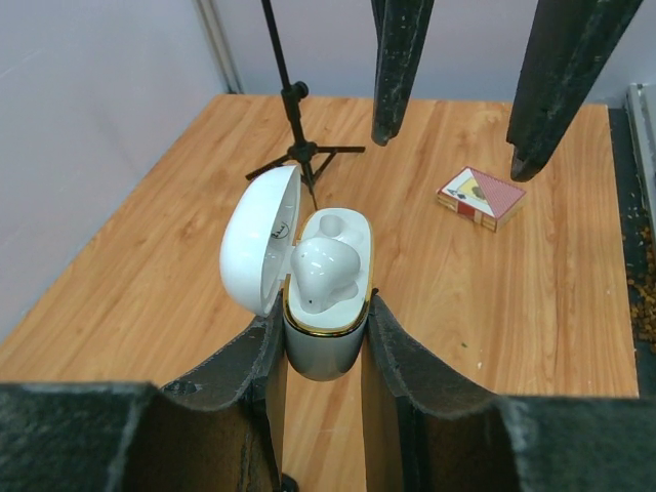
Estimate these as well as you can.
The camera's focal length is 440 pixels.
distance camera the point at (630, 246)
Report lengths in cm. Roughly 50.8 cm from the viewpoint.
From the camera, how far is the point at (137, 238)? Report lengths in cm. It's about 64.8 cm away.
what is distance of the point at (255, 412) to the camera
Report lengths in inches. 2.8 in, roughly.
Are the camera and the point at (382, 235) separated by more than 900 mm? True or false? false
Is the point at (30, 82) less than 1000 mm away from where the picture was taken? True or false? true
